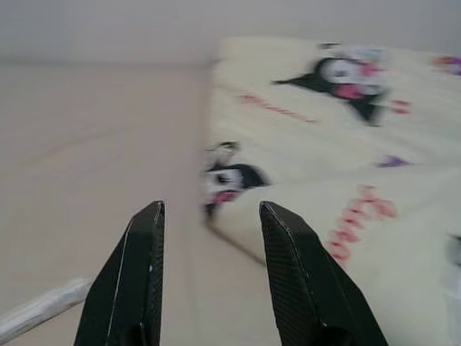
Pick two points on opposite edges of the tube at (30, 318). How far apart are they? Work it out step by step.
Actual size ~ 2.7 cm
Endpoints: (24, 306), (35, 327)
Size in the image = sqrt((35 - 24)**2 + (327 - 306)**2) = 24 px
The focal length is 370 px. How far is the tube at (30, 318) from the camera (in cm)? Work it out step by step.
Depth = focal length * actual size / size in the image = 370 * 2.7 / 24 = 41.6 cm
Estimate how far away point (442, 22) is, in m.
0.807
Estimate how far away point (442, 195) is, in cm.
43.6
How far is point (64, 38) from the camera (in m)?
0.878
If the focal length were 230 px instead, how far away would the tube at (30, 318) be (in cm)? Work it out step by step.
Depth = focal length * actual size / size in the image = 230 * 2.7 / 24 = 25.9 cm
